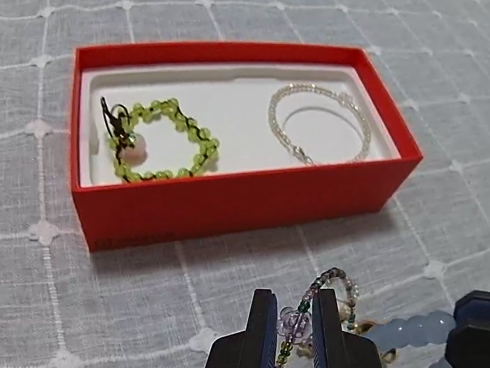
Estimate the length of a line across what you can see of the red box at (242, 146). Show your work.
Physical size ≈ 10.9 cm
Endpoints: (229, 42), (253, 229)
Size in pixels = √((253 - 229)² + (229 - 42)²) = 189 px
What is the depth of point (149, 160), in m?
0.188
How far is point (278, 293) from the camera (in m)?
0.210
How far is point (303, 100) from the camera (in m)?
0.244
